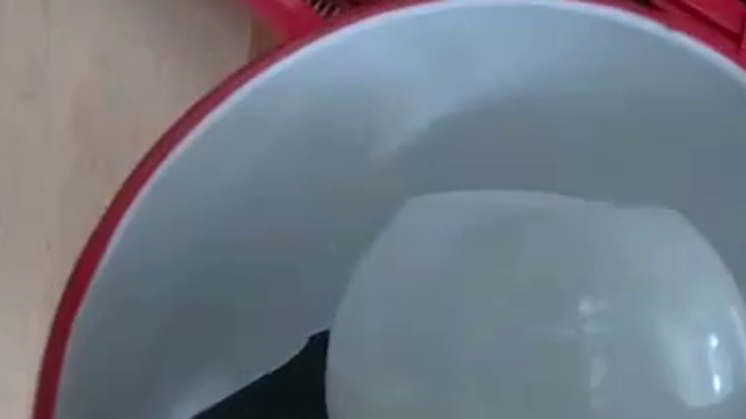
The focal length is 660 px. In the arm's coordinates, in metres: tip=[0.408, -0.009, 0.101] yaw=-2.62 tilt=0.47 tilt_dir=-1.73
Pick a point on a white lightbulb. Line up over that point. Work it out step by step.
White lightbulb: pixel (545, 389)
Where the gripper would land: (534, 363)
Error right in the image ≈ -0.011 m
Error up in the image ≈ 0.002 m
Image right, in the arm's axes = (cos(yaw), sin(yaw)) = (cos(-2.62), sin(-2.62)) = (-0.867, -0.498)
Image up, in the arm's axes = (-sin(yaw), cos(yaw)) = (0.498, -0.867)
Move = error right * image right + error up * image up = -0.011 * (-0.867, -0.498) + 0.002 * (0.498, -0.867) = (0.011, 0.004) m
Target = tip + move = (0.408, -0.009) + (0.011, 0.004) = (0.419, -0.005) m
Distance to move = sqrt(0.011^2 + 0.004^2) = 0.012 m
Lined up to begin with (within 0.02 m)? 0.012 < 0.02, so yes
